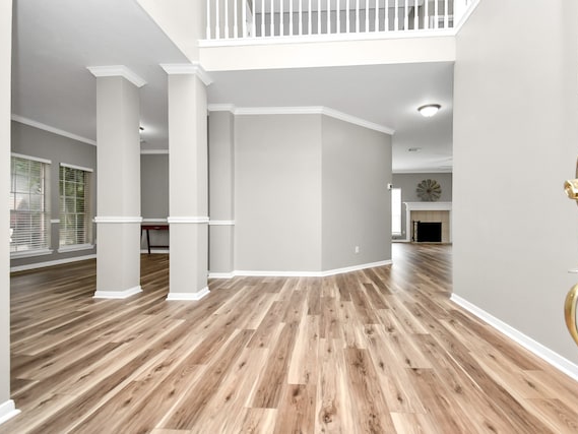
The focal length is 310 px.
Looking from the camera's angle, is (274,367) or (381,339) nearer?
(274,367)

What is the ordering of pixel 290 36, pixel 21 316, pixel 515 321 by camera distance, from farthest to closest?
pixel 290 36, pixel 21 316, pixel 515 321

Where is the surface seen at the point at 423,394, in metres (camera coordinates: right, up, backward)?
(0.66, -0.87, -1.49)

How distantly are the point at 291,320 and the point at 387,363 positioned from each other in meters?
0.97

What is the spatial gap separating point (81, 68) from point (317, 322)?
11.9ft

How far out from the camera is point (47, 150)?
589 centimetres

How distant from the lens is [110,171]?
3425 mm

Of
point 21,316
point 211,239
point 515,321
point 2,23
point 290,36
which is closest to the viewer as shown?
point 2,23

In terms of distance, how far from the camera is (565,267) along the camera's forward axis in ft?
5.38

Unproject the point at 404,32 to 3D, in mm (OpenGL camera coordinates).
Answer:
(1201, 1911, -3160)

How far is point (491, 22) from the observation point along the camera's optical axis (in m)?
2.39

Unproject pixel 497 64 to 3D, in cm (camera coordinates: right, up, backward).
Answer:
(158, 116, -230)

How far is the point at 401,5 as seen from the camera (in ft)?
16.9

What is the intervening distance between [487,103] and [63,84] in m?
4.67

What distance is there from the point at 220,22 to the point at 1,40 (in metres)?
3.36

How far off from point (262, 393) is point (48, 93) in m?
4.78

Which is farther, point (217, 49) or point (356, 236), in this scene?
point (356, 236)

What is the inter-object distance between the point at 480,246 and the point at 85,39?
154 inches

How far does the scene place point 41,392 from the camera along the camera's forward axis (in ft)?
5.24

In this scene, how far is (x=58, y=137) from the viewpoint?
6096 mm

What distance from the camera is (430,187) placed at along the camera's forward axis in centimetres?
1066

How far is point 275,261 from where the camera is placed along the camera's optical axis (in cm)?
460

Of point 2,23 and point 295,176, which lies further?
point 295,176
